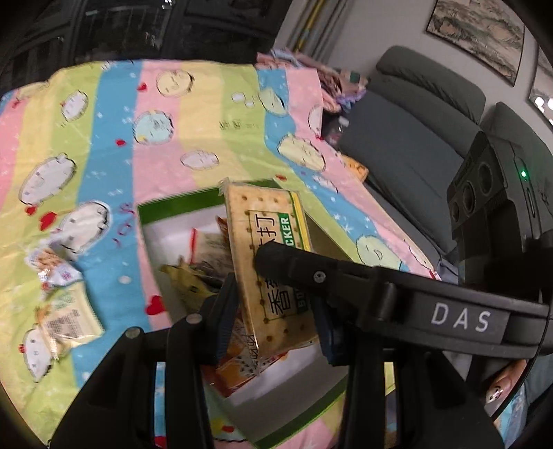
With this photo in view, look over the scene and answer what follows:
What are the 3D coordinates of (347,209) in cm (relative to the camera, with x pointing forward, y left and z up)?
(47.9, -16.6, 4.1)

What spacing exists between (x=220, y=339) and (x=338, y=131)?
0.744 meters

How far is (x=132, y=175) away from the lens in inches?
12.69

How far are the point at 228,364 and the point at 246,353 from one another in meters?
0.022

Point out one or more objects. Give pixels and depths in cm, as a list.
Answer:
- striped cloth (166, 162): 37.5 cm
- cracker pack (246, 241): 11.0 cm
- green-rimmed box (194, 203): 25.5 cm

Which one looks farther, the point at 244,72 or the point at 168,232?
the point at 244,72

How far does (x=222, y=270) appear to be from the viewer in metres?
0.245

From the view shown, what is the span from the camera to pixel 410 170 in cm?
59.0

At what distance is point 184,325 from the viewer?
0.224ft

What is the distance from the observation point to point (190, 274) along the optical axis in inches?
7.46

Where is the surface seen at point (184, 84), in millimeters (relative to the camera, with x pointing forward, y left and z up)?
(430, 246, 379)

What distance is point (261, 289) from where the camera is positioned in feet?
0.341

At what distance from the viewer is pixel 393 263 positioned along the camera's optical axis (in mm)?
393

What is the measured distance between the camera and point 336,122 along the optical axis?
0.663 m

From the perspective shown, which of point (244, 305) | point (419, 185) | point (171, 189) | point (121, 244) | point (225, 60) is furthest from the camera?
point (225, 60)

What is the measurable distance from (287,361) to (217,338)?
0.549ft

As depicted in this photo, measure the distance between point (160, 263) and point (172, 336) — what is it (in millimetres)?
202

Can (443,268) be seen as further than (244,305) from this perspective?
Yes
